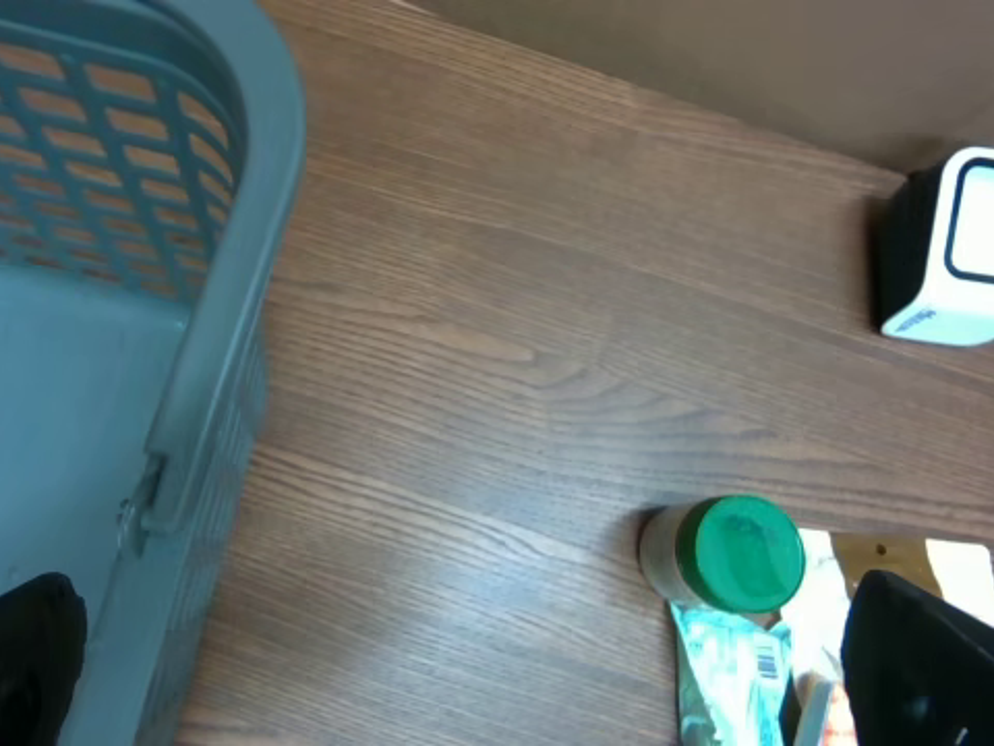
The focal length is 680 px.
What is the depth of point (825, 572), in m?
0.451
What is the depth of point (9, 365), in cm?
41.7
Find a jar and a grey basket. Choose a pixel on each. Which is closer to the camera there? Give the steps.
Jar: at (721, 558), depth ≈ 37.4 cm
Grey basket: at (40, 148), depth ≈ 29.0 cm
Depths: 29.0 < 37.4
Answer: grey basket
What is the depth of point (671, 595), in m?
0.423
